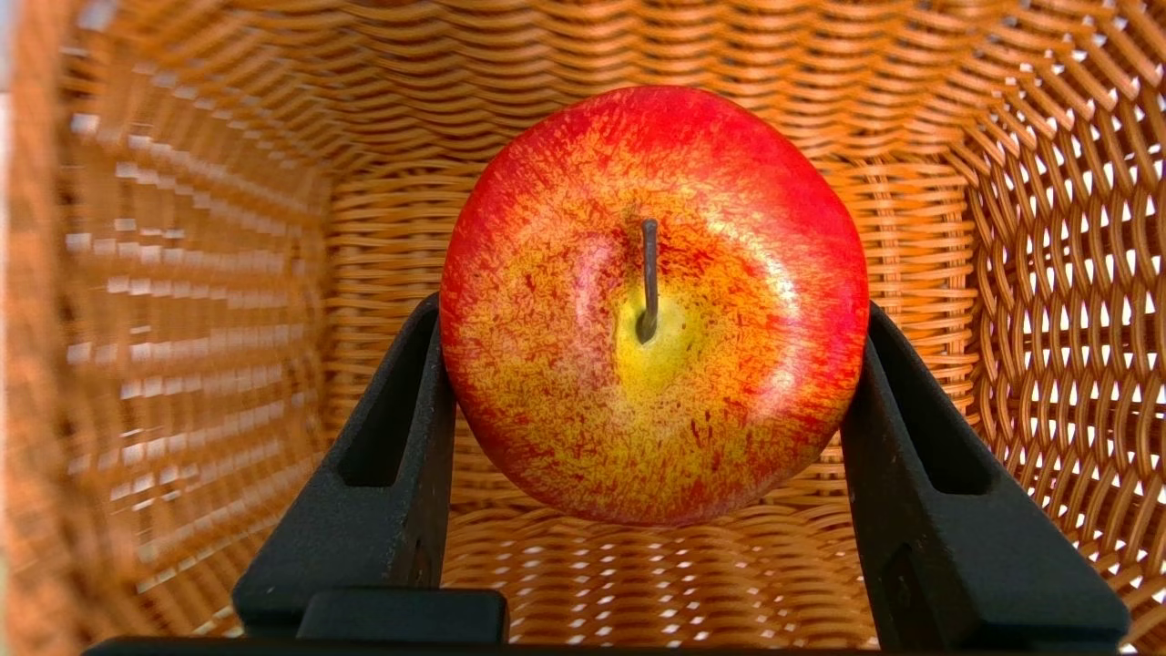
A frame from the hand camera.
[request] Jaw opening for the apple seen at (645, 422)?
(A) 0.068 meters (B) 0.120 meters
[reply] A
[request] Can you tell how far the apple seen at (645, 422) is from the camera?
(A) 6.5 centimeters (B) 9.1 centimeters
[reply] B
